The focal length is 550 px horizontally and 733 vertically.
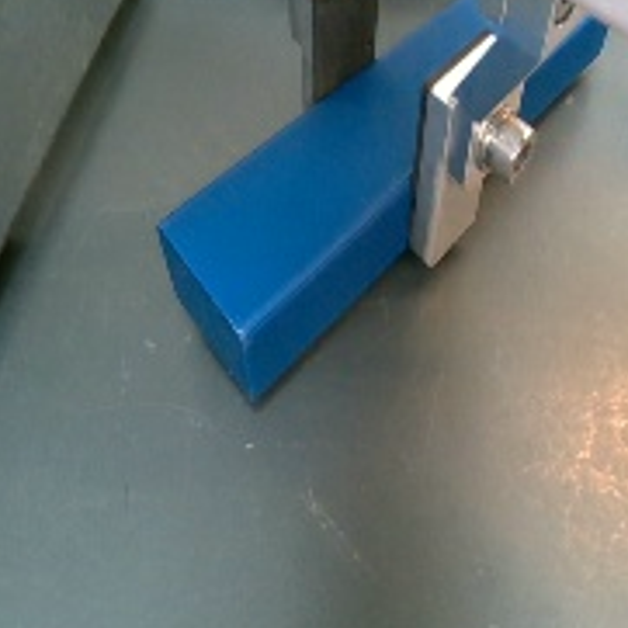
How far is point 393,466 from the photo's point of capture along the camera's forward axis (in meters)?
0.118

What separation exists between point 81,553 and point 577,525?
3.97 inches

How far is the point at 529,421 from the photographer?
0.121 m

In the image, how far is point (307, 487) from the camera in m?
0.117

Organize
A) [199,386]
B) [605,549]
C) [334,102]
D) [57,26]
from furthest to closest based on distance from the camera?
[57,26] > [334,102] > [199,386] > [605,549]

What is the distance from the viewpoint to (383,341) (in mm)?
134

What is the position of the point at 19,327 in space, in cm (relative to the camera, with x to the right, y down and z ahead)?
(-7.5, 0.3, 14.2)

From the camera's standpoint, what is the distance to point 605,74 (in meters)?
0.182

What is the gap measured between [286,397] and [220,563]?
0.102ft

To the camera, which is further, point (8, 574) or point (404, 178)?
point (404, 178)

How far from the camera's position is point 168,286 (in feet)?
0.482

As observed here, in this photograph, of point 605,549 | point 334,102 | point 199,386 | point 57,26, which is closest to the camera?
point 605,549

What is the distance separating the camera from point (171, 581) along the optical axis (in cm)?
11.0

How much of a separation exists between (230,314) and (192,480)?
0.092 ft

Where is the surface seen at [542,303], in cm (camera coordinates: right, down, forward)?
(5.9, -0.2, 13.6)

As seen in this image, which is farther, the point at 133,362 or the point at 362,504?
the point at 133,362

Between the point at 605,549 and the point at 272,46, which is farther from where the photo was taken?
the point at 272,46

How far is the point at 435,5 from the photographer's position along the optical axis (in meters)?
0.209

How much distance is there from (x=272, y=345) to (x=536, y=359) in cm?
6.3

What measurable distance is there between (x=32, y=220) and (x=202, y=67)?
2.78 inches

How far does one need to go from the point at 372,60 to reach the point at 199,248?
0.237 feet

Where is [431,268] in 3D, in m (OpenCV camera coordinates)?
(0.032, -0.009, 0.144)

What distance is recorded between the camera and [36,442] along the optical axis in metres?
0.126
